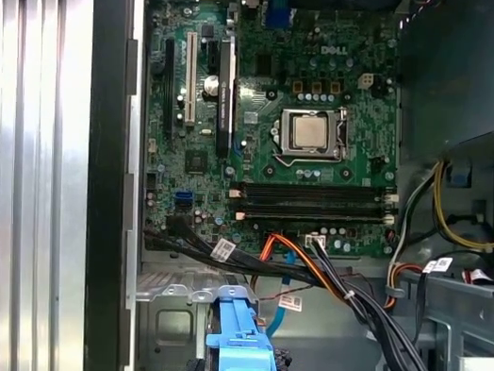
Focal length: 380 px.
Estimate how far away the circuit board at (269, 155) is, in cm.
37.1
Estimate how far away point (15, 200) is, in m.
0.38
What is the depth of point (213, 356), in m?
0.14
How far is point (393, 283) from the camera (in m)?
0.34
